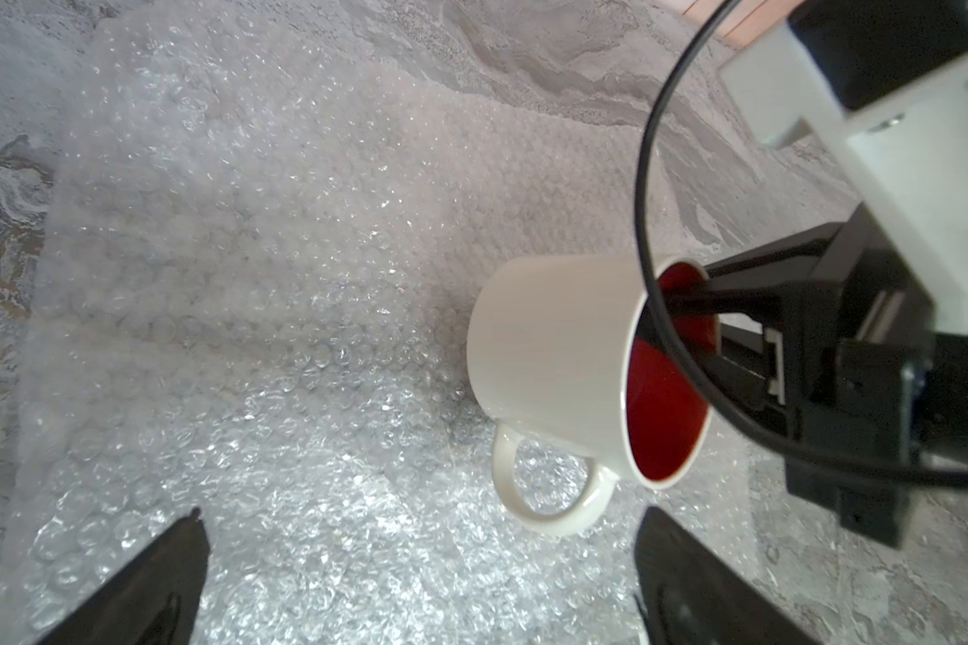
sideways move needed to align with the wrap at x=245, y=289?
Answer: Left by 8.2 cm
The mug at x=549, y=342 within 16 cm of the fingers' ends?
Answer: Yes
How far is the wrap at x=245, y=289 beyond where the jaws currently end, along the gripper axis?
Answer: 11.8 cm
